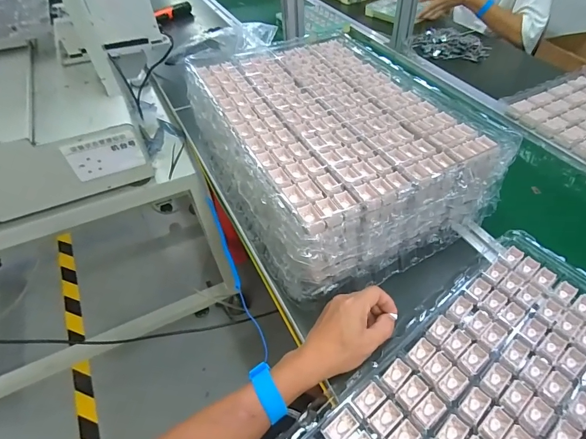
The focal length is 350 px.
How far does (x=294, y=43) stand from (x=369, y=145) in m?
0.457

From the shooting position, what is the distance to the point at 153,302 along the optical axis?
1.385 meters

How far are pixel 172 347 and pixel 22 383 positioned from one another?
43.5 centimetres

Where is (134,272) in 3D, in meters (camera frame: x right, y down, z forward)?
(-0.615, 0.208, 1.447)

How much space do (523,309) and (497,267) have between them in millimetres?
71

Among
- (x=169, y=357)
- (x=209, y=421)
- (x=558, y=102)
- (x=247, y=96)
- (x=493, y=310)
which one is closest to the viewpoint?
(x=209, y=421)

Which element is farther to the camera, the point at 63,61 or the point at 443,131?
the point at 63,61

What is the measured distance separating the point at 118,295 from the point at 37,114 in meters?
0.873

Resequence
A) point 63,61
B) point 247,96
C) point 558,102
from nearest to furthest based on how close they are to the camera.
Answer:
1. point 247,96
2. point 558,102
3. point 63,61

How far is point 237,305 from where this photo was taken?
1.306m

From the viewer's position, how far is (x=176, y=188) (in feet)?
2.745

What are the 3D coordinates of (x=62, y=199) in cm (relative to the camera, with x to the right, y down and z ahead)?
(-44.3, -3.8, 72.9)

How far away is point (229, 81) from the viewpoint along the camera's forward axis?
0.646m

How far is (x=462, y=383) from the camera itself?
1.262ft

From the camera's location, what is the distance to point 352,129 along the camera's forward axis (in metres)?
0.530

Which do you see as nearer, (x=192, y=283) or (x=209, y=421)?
(x=209, y=421)

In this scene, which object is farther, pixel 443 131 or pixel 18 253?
pixel 18 253

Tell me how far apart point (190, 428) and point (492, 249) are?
1.497ft

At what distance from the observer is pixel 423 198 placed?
443 millimetres

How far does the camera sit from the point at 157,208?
60.82 inches

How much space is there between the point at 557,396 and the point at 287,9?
0.857 meters

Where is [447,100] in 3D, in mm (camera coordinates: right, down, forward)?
(260, -199, 562)

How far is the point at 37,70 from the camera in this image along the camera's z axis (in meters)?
0.833
